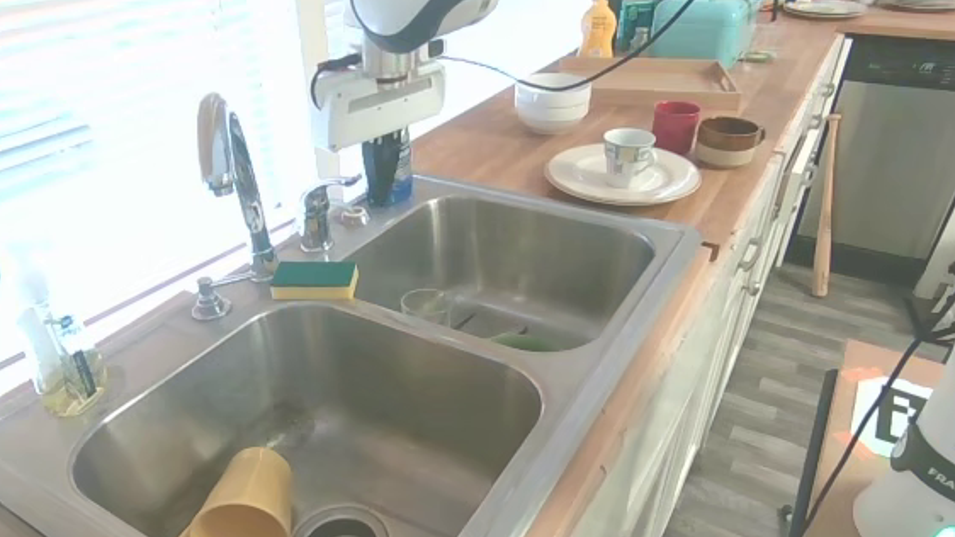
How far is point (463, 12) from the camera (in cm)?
64.4
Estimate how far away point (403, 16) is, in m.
0.595
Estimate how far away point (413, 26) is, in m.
0.600
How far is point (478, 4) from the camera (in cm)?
66.1
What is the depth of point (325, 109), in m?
0.727
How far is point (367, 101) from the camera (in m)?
0.766
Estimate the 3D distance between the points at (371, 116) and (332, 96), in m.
0.067
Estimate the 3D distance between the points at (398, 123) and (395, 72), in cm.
7.9
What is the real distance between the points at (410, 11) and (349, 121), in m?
0.186
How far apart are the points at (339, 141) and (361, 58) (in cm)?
9.3
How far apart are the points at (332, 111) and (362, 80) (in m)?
0.052
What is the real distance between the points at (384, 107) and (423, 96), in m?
0.068
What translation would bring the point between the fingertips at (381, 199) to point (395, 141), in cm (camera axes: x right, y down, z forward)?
2.0, -6.5, -4.2
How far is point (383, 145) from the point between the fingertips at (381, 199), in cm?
8.0
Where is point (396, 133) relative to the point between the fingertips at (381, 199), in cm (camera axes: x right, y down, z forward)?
2.3, -7.5, -4.6
